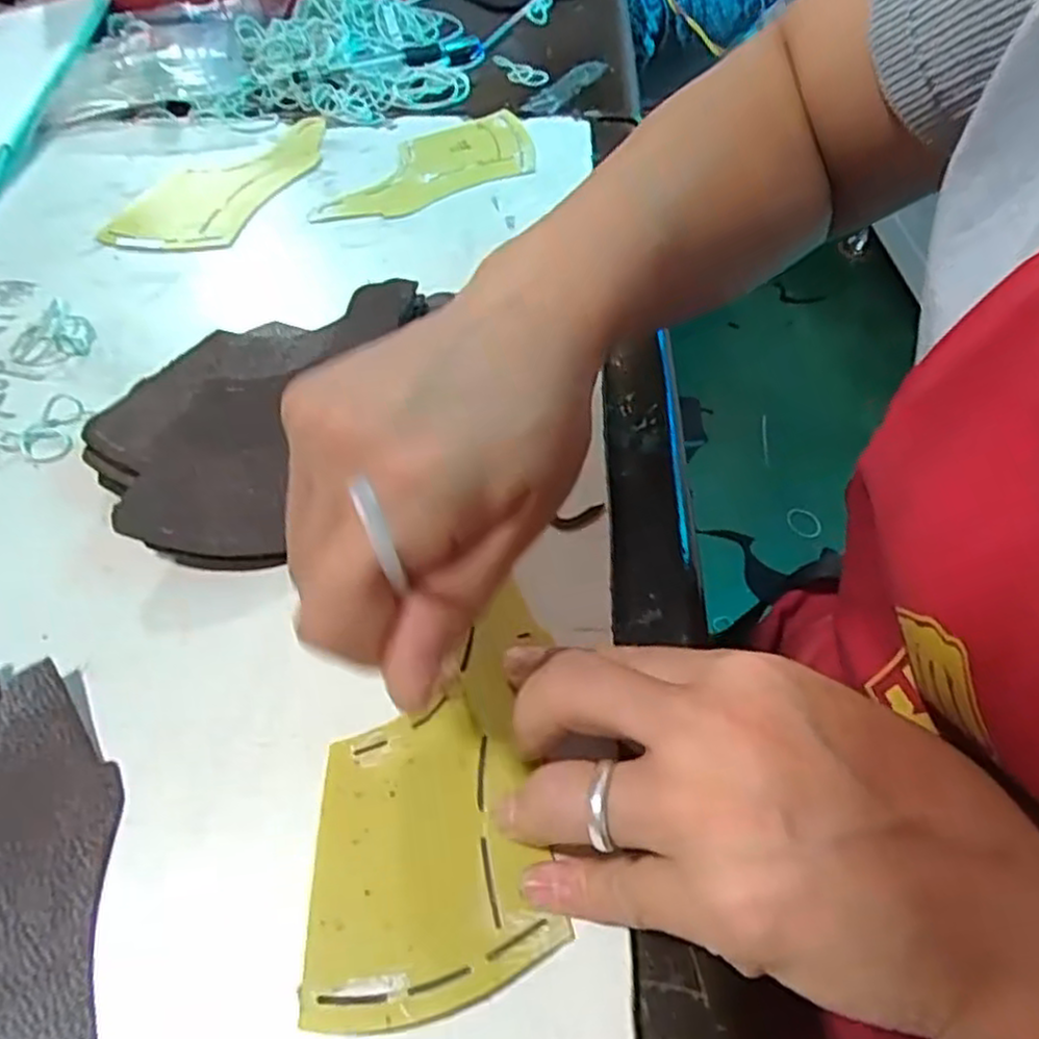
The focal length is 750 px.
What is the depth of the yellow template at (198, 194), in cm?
44.2
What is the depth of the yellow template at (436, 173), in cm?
44.8
